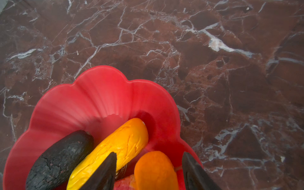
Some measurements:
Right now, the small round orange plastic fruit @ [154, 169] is 2.3 cm from the gripper tips.
